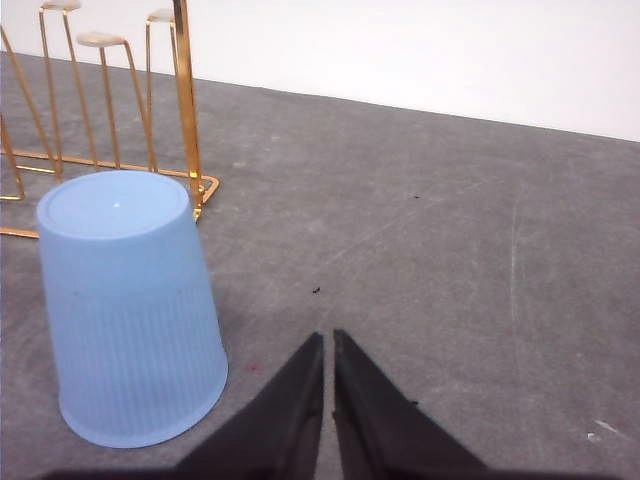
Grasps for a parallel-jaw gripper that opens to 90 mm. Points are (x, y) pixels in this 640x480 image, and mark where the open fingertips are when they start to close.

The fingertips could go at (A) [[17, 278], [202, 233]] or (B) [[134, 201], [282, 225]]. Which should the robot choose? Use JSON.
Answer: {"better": "A", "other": "misses"}

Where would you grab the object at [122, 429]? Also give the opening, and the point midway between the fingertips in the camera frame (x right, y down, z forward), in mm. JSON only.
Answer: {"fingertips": [[12, 295], [226, 256]], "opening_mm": 84, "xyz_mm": [-85, 15, 193]}

